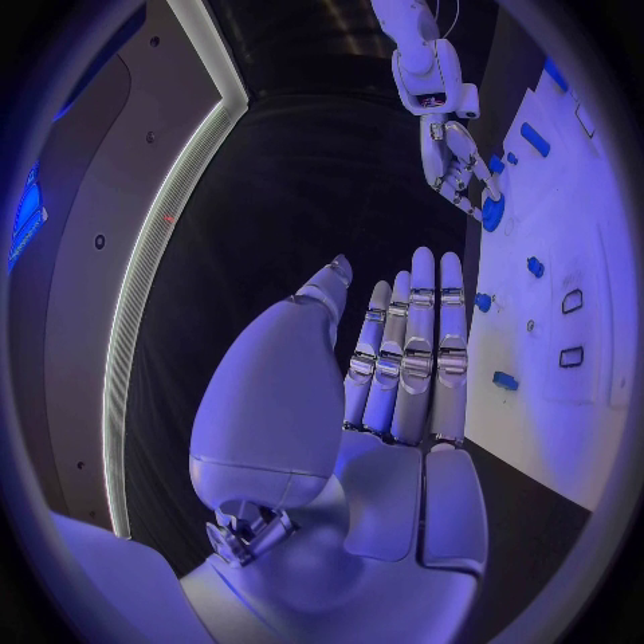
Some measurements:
* **more remote of the spot at column 191, row 216 and the spot at column 405, row 248:** The spot at column 191, row 216
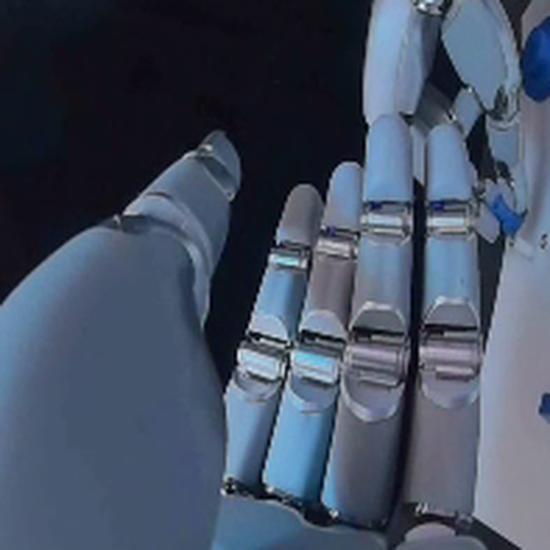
* **more remote of the spot at column 501, row 339 and the spot at column 283, row 12:** The spot at column 283, row 12
